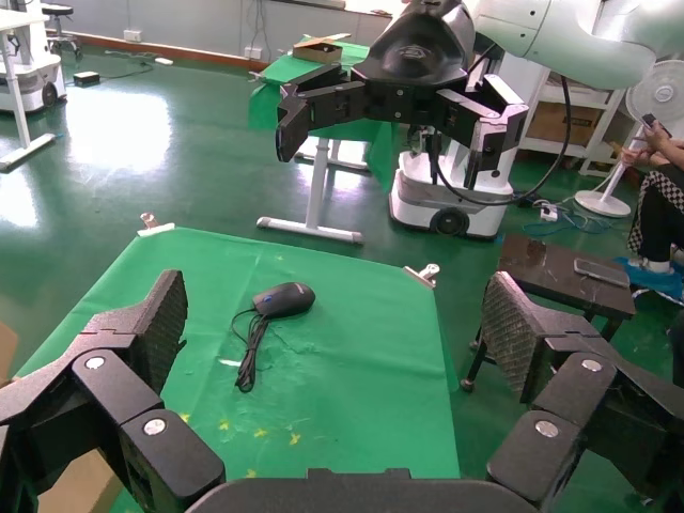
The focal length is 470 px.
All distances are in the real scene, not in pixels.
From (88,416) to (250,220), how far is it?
2.22 metres

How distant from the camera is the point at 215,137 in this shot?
3083 mm

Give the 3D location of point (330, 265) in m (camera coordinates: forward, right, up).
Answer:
(0.880, -0.023, -0.017)

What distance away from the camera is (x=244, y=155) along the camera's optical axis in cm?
290.0

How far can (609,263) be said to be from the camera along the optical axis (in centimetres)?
146.5

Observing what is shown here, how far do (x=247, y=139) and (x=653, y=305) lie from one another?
96.84 inches

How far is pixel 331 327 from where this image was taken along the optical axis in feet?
2.44

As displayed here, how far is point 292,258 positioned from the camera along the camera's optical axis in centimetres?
88.3

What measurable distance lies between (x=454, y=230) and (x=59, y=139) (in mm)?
2425

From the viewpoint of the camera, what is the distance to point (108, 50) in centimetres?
458.0

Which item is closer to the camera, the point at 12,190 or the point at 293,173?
the point at 12,190

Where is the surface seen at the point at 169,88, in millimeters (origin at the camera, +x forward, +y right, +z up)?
(3874, -1476, 1439)

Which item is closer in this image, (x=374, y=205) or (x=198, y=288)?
(x=198, y=288)

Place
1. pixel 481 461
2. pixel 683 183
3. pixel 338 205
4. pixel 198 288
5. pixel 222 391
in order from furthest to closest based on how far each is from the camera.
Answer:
pixel 338 205 > pixel 683 183 > pixel 481 461 > pixel 198 288 > pixel 222 391

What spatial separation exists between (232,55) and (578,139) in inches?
121.82

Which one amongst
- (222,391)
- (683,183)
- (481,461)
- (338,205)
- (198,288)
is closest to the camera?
(222,391)

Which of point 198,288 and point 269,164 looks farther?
point 269,164

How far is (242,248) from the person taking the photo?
88.4 cm

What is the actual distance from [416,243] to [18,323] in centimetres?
170.5

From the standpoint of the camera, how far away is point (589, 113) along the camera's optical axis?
3.25 metres

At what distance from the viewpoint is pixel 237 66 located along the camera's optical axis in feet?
14.54

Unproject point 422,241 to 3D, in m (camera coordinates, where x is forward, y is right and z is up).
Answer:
(2.330, 0.392, 0.076)

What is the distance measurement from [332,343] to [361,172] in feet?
7.56
